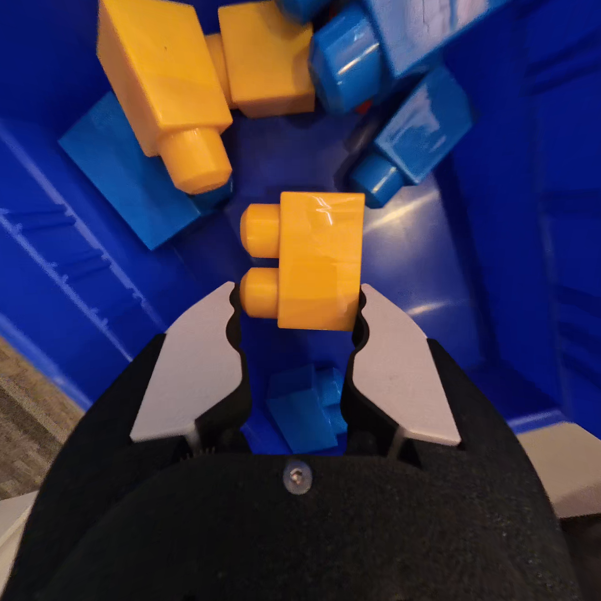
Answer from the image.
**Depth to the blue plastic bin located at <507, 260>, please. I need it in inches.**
5.7

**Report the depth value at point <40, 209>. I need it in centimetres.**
10.8

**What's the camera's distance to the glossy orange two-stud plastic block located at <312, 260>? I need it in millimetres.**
116

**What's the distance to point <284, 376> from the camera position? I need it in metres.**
0.203

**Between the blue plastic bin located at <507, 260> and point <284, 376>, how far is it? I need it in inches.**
6.6

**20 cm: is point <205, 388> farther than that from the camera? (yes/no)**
no

